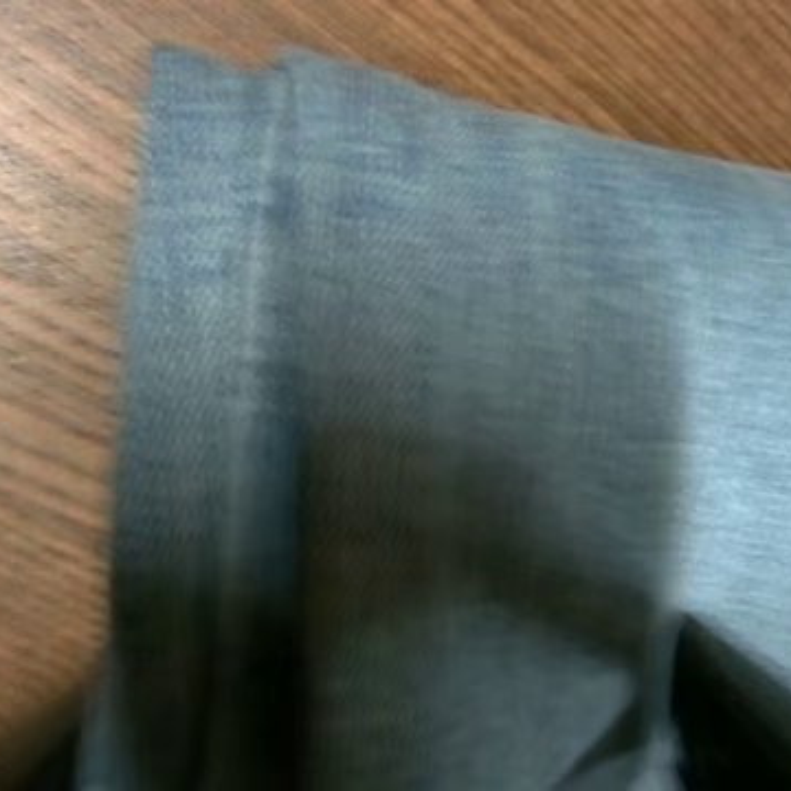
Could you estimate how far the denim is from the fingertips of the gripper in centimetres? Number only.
4.1
